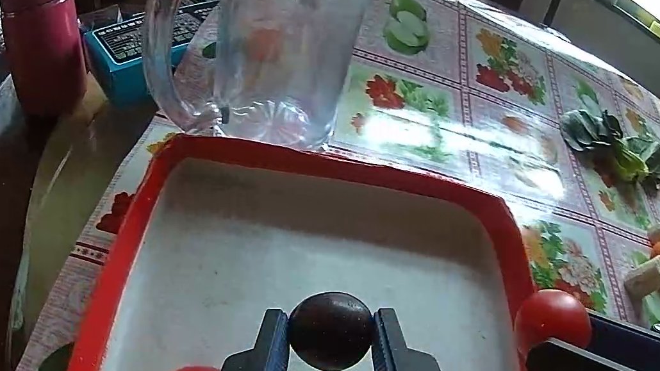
### To get to the red-rimmed tray at [323, 169], does the dark plum at [331, 330] need to travel up or down in the frame?
up

### Can you tell me if the dark plum at [331, 330] is too wide for a gripper that opens to 0.5 inches?
yes

### To get to the red-rimmed tray at [323, 169], which way along the depth axis does the dark plum at [331, 330] move, closer to the camera or farther from it?
farther

